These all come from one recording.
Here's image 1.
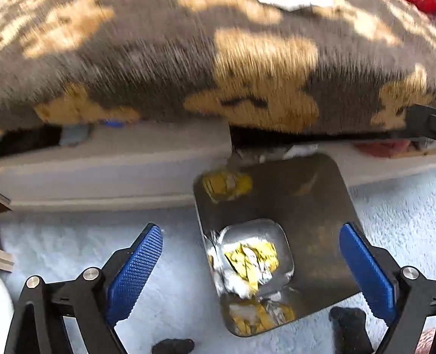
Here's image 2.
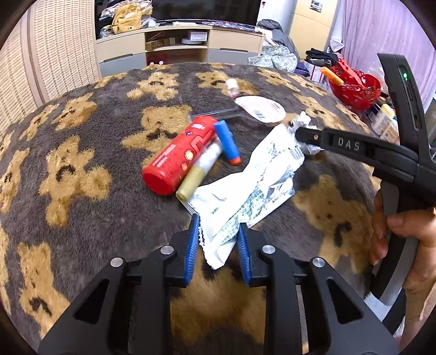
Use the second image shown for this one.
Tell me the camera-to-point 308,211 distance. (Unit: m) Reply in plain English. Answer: The estimated depth of point 308,211 from the camera is 0.144 meters.
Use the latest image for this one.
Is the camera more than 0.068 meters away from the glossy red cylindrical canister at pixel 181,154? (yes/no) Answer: Yes.
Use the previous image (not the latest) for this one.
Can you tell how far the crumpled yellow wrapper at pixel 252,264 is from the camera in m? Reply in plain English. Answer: The crumpled yellow wrapper at pixel 252,264 has a depth from the camera of 0.399 meters.
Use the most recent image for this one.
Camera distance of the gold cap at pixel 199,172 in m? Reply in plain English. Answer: Looking through the camera, the gold cap at pixel 199,172 is about 0.140 meters away.
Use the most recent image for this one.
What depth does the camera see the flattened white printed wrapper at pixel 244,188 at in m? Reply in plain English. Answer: The flattened white printed wrapper at pixel 244,188 sits 0.126 meters from the camera.
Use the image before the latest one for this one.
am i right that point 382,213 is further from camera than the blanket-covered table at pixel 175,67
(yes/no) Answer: Yes.
